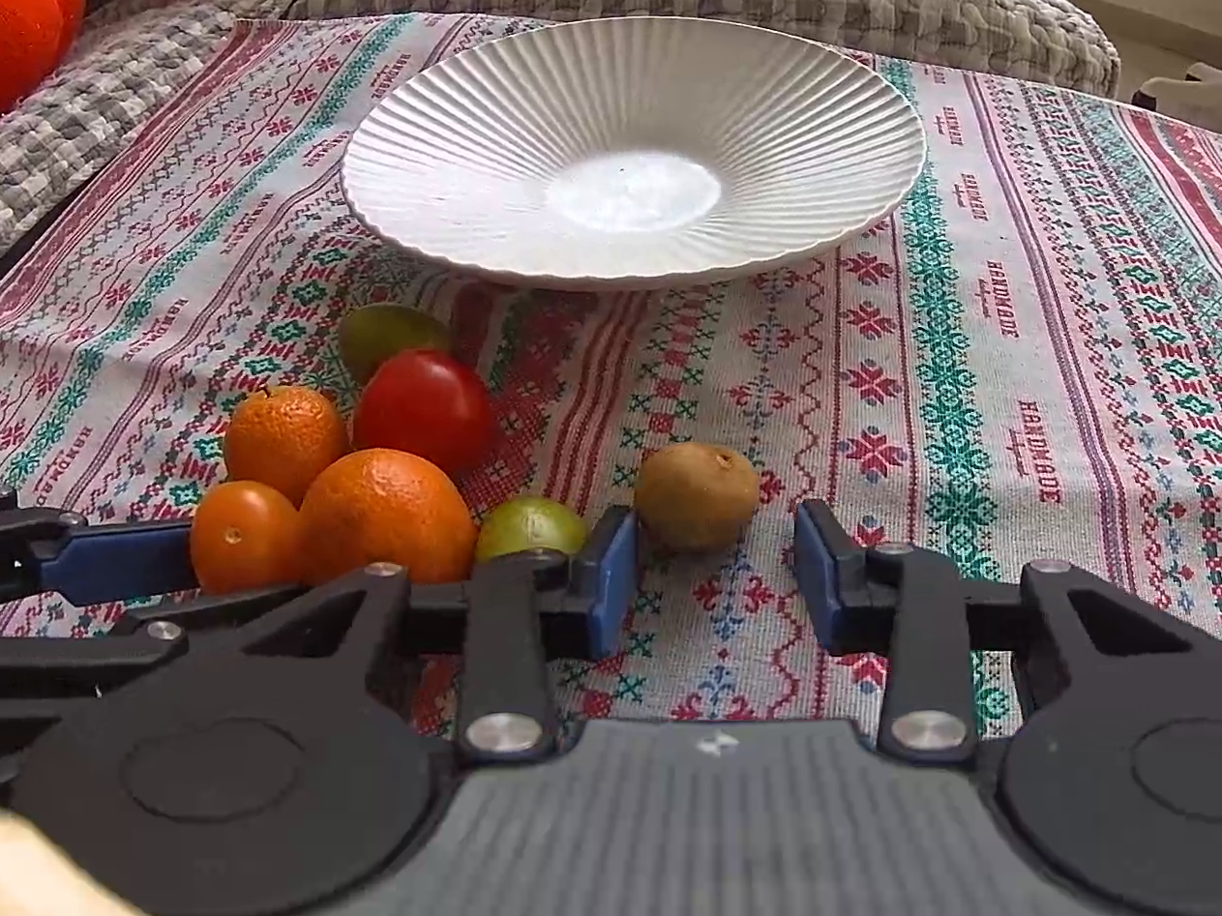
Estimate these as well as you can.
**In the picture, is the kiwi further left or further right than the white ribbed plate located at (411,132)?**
right

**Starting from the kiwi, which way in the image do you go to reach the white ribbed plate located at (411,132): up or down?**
up

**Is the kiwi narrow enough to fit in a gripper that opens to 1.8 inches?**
yes

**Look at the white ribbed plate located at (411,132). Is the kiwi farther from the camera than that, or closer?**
closer

